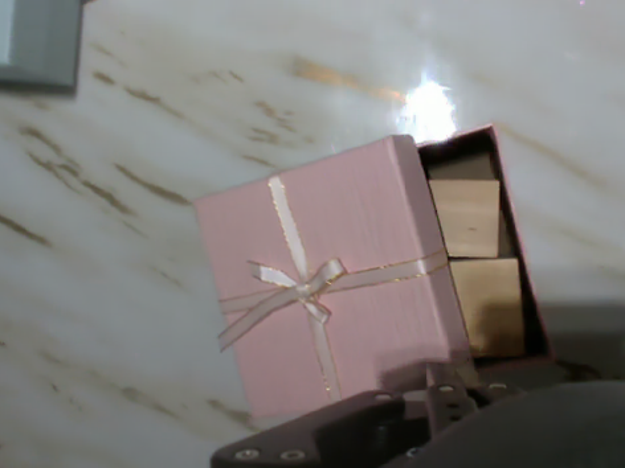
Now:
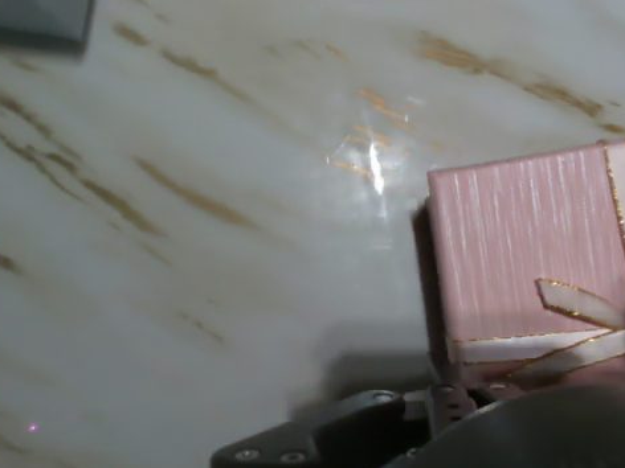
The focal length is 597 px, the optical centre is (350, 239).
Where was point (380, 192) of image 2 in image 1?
hidden
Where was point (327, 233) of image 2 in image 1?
hidden
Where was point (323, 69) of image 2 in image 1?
[231, 90]
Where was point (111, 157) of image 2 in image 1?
[99, 164]
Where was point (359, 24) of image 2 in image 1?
[252, 56]
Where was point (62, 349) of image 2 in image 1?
[82, 293]
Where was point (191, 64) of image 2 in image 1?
[143, 95]
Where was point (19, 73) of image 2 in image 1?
[36, 111]
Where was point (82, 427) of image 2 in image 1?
[99, 343]
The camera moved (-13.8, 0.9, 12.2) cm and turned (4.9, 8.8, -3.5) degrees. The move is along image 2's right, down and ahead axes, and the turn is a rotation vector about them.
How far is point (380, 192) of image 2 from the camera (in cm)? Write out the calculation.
Match in image 1: hidden, so can't triangulate
Depth by eye ≈ 31.5 cm
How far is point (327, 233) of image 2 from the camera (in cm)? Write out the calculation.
Match in image 1: hidden, so can't triangulate
Depth by eye ≈ 31.5 cm
